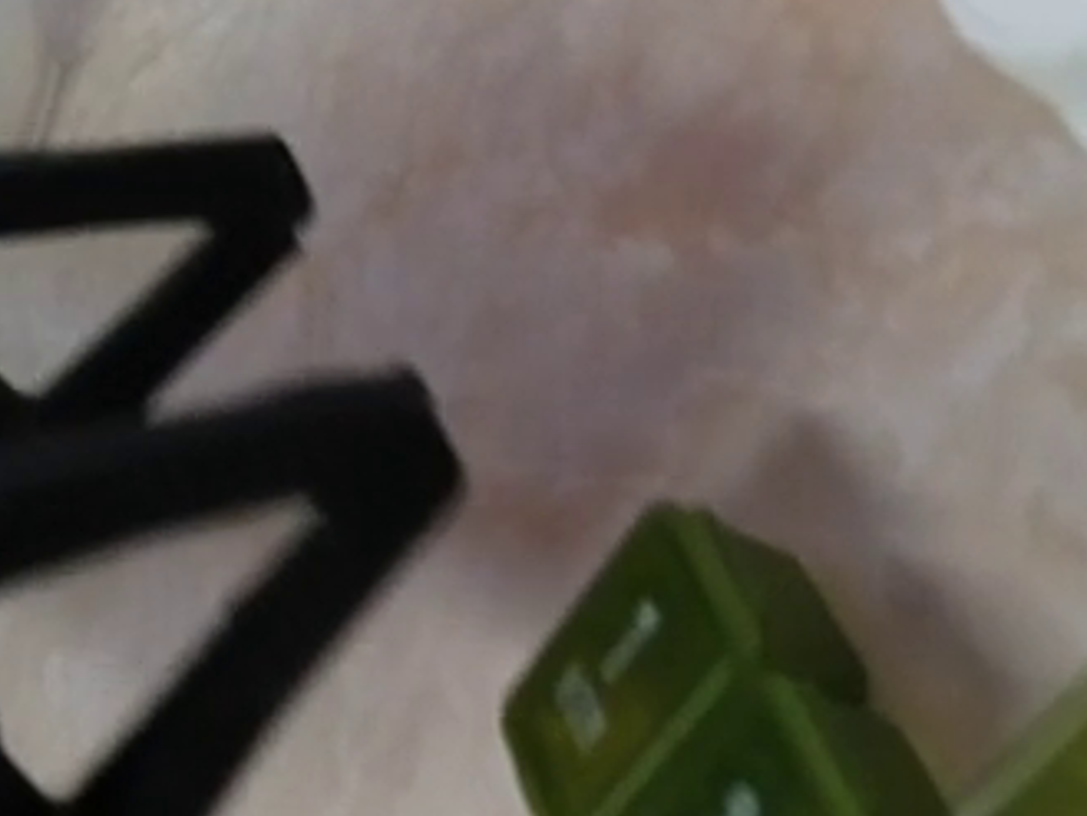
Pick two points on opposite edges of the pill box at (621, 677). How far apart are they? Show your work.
Actual size ≈ 4.3 cm
Edge pixels: (506, 741), (807, 575)
Size in the image = √((807 − 506)² + (741 − 575)²) = 344 px
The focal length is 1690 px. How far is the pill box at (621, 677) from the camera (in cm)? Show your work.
Depth = focal length × actual size ÷ size in the image = 1690 × 4.3 ÷ 344 = 21.1 cm
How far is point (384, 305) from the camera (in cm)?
32.5
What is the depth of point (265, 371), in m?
0.359
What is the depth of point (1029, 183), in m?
0.202
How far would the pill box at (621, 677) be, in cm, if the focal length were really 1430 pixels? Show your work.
Depth = focal length × actual size ÷ size in the image = 1430 × 4.3 ÷ 344 = 17.9 cm
